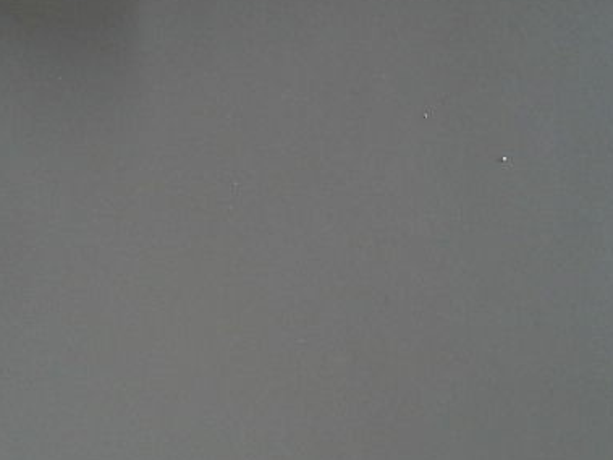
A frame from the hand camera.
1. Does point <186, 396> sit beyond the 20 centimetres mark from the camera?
Yes.
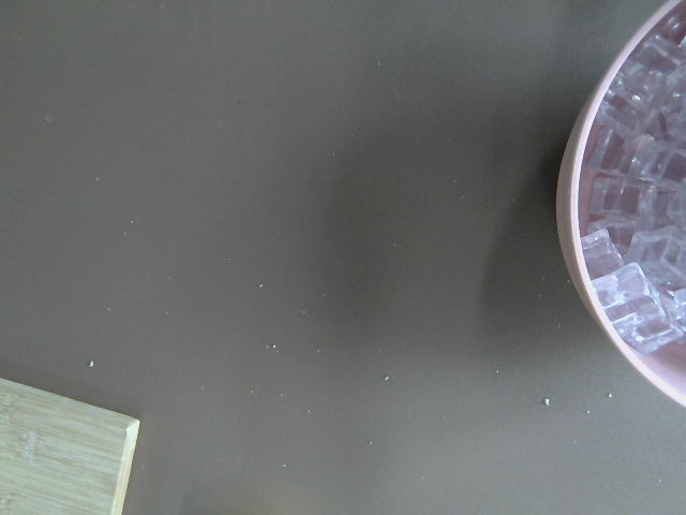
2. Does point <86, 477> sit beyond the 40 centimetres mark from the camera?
No.
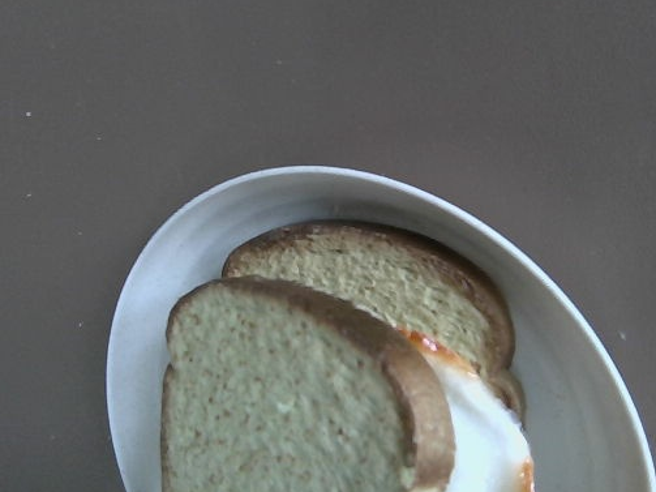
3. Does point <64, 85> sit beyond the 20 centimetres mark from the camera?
Yes.
